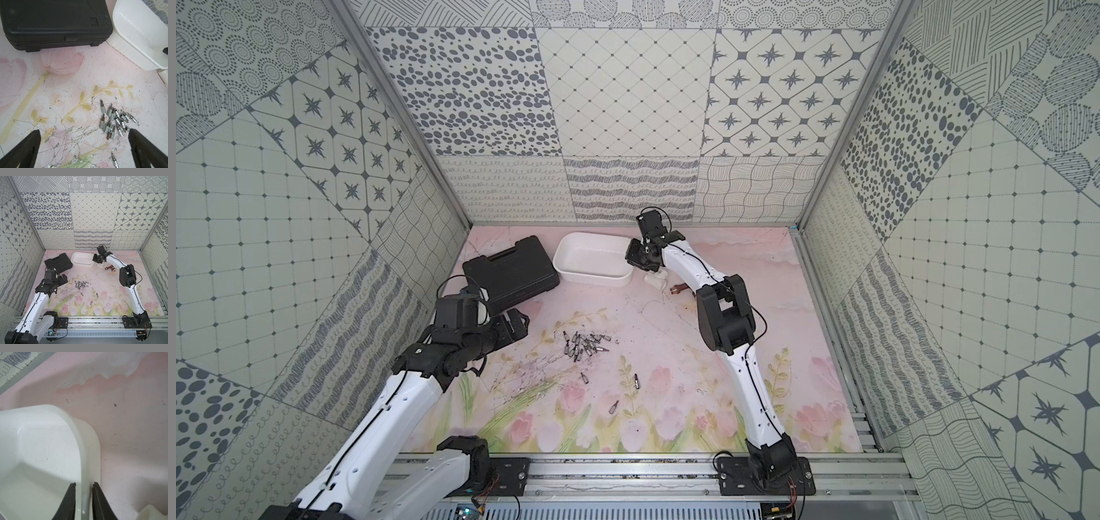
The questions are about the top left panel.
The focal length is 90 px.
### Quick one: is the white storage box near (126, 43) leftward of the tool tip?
No.

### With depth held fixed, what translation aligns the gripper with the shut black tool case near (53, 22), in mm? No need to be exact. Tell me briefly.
58 mm left and 102 mm up.

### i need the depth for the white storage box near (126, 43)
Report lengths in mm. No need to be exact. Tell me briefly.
265 mm or so.

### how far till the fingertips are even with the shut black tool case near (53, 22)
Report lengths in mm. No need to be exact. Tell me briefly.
Around 146 mm to go.

